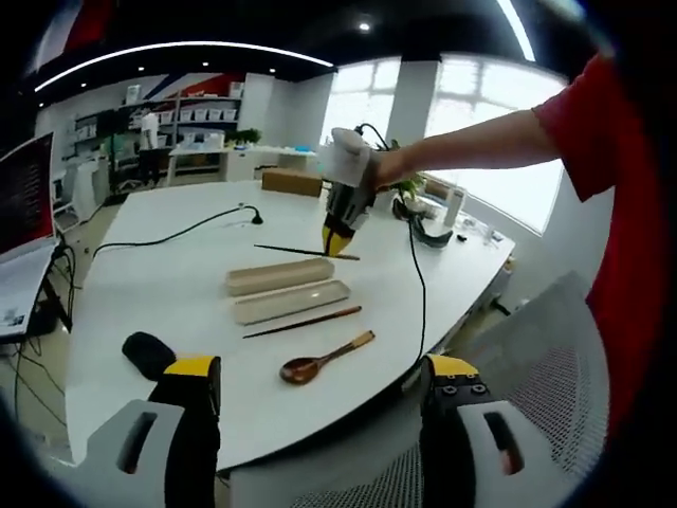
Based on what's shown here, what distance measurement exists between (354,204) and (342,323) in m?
0.212

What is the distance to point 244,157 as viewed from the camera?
293.1cm

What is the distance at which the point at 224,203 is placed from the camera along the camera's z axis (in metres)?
0.809

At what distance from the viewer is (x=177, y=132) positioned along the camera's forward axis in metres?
4.168

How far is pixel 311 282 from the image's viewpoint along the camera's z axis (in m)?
0.486

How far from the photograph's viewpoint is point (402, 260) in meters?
0.662

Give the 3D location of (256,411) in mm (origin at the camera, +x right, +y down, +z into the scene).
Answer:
(-93, 197, 224)

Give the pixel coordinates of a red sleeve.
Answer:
(571,116)

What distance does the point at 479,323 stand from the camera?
1.600m

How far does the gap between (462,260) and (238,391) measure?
0.853m

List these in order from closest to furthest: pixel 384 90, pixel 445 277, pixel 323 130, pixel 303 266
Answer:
pixel 303 266 < pixel 445 277 < pixel 384 90 < pixel 323 130

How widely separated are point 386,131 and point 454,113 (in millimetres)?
1157

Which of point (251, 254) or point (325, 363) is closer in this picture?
point (325, 363)

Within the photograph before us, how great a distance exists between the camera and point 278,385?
0.265 m

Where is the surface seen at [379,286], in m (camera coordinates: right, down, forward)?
(0.117, 0.071, 0.522)

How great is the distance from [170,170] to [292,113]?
13.631 ft

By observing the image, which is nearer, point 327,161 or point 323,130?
point 327,161

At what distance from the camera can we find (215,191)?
36.92 inches
